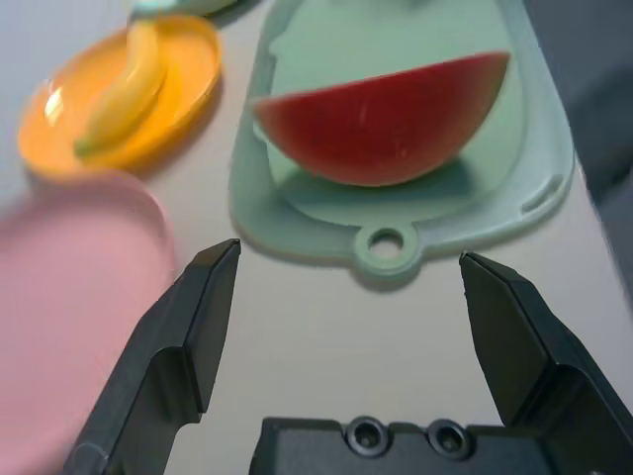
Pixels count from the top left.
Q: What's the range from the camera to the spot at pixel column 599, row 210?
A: 19.9 cm
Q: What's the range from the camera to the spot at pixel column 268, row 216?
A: 26.1 cm
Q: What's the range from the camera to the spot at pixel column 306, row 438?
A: 6.0 cm
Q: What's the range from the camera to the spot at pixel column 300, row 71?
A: 32.1 cm
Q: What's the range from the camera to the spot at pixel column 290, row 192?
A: 26.3 cm
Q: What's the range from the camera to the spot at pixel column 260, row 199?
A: 27.0 cm
